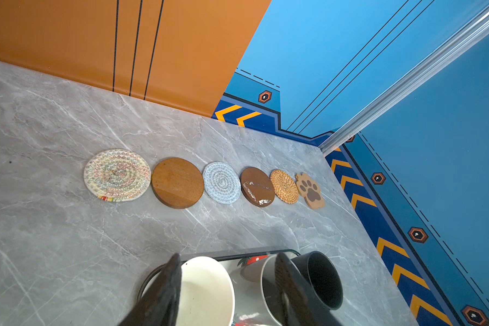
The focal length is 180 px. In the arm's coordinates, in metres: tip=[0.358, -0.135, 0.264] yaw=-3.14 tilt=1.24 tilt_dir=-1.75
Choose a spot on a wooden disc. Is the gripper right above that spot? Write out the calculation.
Wooden disc: pixel (177, 182)
Going straight down, the gripper lands at: (141, 310)
Error right in the picture ≈ 0.009 m
Error up in the picture ≈ 0.196 m
Picture right, in the arm's axes = (cos(yaw), sin(yaw)) = (cos(-3.14), sin(-3.14)) = (-1.000, -0.002)
Picture up, in the arm's axes = (-sin(yaw), cos(yaw)) = (0.002, -1.000)
Move = error right * picture right + error up * picture up = 0.009 * (-1.000, -0.002) + 0.196 * (0.002, -1.000) = (-0.009, -0.196) m
New position = tip + move = (0.358, -0.135) + (-0.009, -0.196) = (0.349, -0.331) m
Distance to move = sqrt((-0.009)^2 + (-0.196)^2) = 0.196 m
Lined up (within 0.02 m)? 0.196 >= 0.02, so no
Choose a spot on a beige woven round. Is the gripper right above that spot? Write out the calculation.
Beige woven round: pixel (117, 174)
Going straight down, the gripper lands at: (141, 310)
Error right in the picture ≈ -0.099 m
Error up in the picture ≈ 0.181 m
Picture right, in the arm's axes = (cos(yaw), sin(yaw)) = (cos(-3.14), sin(-3.14)) = (-1.000, -0.002)
Picture up, in the arm's axes = (-sin(yaw), cos(yaw)) = (0.002, -1.000)
Move = error right * picture right + error up * picture up = -0.099 * (-1.000, -0.002) + 0.181 * (0.002, -1.000) = (0.099, -0.181) m
New position = tip + move = (0.358, -0.135) + (0.099, -0.181) = (0.457, -0.316) m
Distance to move = sqrt(0.099^2 + (-0.181)^2) = 0.206 m
Lined up (within 0.02 m)? 0.206 >= 0.02, so no
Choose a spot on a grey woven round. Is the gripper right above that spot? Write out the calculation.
Grey woven round: pixel (221, 182)
Going straight down, the gripper lands at: (141, 310)
Error right in the picture ≈ 0.111 m
Error up in the picture ≈ 0.233 m
Picture right, in the arm's axes = (cos(yaw), sin(yaw)) = (cos(-3.14), sin(-3.14)) = (-1.000, -0.002)
Picture up, in the arm's axes = (-sin(yaw), cos(yaw)) = (0.002, -1.000)
Move = error right * picture right + error up * picture up = 0.111 * (-1.000, -0.002) + 0.233 * (0.002, -1.000) = (-0.111, -0.233) m
New position = tip + move = (0.358, -0.135) + (-0.111, -0.233) = (0.247, -0.368) m
Distance to move = sqrt((-0.111)^2 + (-0.233)^2) = 0.258 m
Lined up (within 0.02 m)? 0.258 >= 0.02, so no
